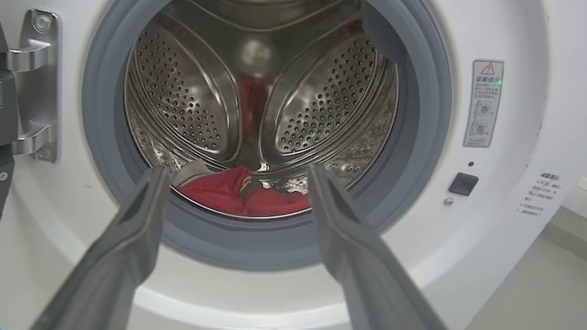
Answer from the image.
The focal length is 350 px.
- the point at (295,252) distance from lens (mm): 414
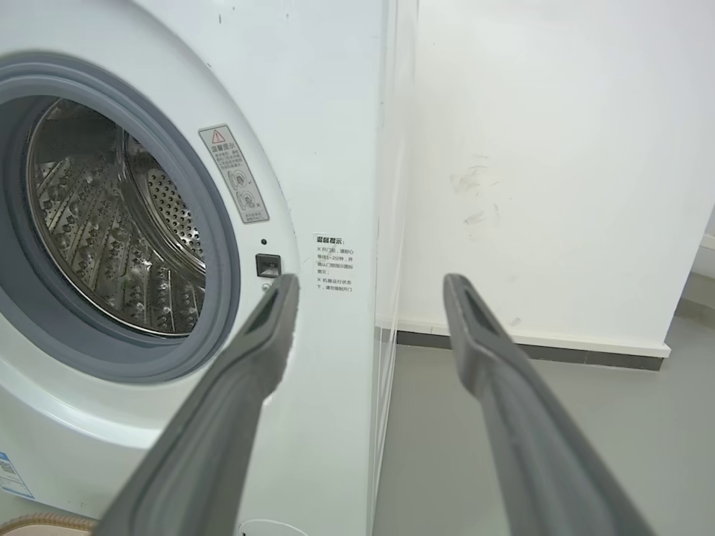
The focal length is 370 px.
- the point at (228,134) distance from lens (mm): 296
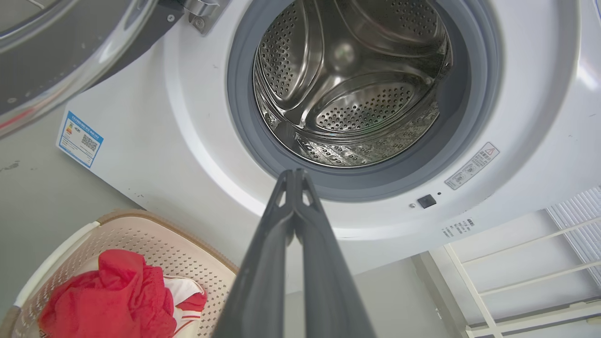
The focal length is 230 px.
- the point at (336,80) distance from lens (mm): 683
